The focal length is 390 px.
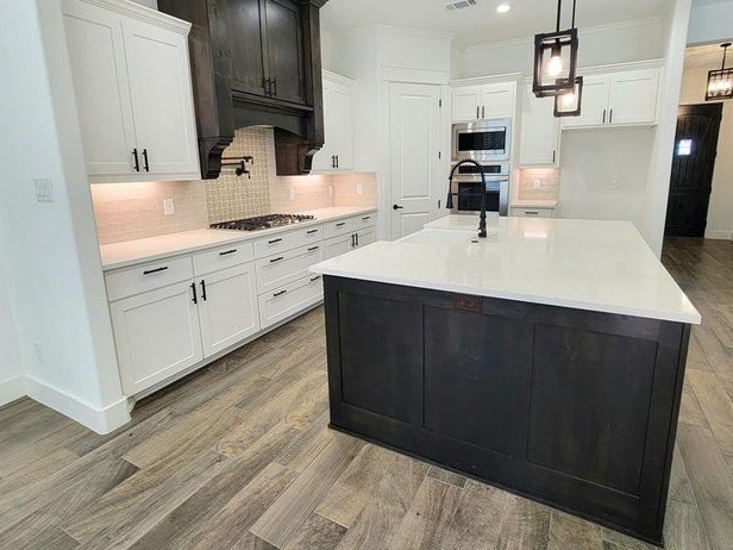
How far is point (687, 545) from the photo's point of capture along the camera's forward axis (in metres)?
1.55

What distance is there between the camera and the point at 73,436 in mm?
2314

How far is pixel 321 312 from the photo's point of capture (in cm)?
408

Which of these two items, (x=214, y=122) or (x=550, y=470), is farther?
(x=214, y=122)

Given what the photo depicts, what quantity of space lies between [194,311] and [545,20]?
4.63 metres

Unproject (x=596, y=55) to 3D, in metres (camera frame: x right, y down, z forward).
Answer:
(2.76, -2.65, 4.43)

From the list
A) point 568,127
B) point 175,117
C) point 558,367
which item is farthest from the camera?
point 568,127

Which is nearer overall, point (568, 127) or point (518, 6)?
point (518, 6)

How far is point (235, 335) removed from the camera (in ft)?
10.0

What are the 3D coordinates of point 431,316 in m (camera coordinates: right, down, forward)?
(0.30, 0.18, 1.80)

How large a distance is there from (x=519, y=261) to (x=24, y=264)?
286 cm

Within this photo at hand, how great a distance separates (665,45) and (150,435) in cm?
566

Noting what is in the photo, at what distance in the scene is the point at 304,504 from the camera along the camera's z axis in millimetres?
1815

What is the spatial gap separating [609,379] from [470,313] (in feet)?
1.85

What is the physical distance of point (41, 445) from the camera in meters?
2.25

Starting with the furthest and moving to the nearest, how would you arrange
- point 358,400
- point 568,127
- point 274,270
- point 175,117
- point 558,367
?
point 568,127 → point 274,270 → point 175,117 → point 358,400 → point 558,367

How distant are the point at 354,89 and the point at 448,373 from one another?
3779 millimetres

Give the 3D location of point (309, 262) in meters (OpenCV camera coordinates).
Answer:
(-0.54, -0.14, 3.77)

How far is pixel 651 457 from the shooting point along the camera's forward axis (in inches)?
58.8

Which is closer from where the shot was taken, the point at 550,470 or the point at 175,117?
the point at 550,470

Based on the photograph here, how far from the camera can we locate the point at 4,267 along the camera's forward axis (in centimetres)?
253

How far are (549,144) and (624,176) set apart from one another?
1.08 metres

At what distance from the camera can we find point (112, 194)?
2.71m
